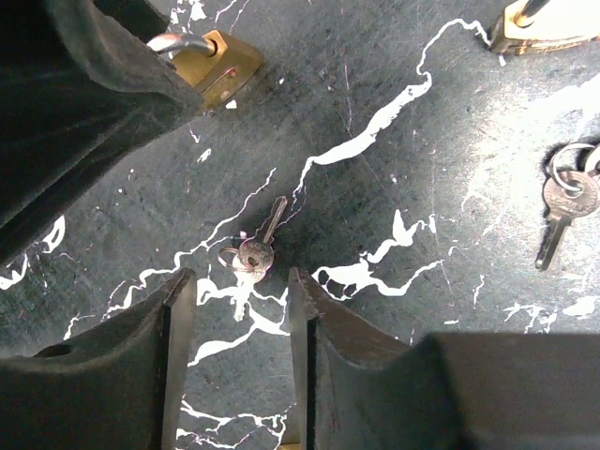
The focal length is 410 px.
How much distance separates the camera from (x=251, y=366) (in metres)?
0.187

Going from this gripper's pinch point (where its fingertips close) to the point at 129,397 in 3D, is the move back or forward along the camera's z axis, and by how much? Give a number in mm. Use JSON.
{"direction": "back", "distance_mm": 74}

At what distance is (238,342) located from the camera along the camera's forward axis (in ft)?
0.611

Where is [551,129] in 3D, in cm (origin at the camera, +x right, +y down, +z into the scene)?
(7.8, -3.0, 13.4)

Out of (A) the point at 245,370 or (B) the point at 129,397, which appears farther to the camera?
(A) the point at 245,370

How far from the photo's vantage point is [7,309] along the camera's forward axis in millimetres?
230

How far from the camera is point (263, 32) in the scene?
15.1 centimetres

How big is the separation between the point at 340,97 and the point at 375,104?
0.013 m

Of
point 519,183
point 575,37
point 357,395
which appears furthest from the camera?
point 519,183

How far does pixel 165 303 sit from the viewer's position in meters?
0.103

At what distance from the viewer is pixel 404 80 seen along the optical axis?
14.2 centimetres

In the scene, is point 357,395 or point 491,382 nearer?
point 491,382

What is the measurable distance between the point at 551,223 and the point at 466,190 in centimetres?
2.8

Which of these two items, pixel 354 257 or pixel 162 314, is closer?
pixel 162 314

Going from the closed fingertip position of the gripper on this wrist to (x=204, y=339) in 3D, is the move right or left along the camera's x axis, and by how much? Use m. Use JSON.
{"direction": "left", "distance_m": 0.024}

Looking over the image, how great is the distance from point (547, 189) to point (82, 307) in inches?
8.58

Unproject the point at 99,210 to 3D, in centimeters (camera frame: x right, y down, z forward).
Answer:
(-9.9, -0.7, 19.2)

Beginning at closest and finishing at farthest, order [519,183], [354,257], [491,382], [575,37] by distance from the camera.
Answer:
1. [491,382]
2. [575,37]
3. [519,183]
4. [354,257]

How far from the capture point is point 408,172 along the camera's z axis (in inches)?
5.85

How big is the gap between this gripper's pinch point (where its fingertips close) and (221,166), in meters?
0.050

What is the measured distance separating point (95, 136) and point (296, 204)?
90 millimetres

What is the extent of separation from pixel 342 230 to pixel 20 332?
0.690ft

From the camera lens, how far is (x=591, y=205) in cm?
13.6

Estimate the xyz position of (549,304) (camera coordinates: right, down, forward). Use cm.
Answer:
(8.5, 2.7, 14.6)

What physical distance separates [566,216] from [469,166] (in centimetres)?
3.4

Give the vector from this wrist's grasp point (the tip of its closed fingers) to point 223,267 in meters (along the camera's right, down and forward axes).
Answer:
(-0.012, 0.000, 0.031)

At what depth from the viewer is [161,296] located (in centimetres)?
10.9
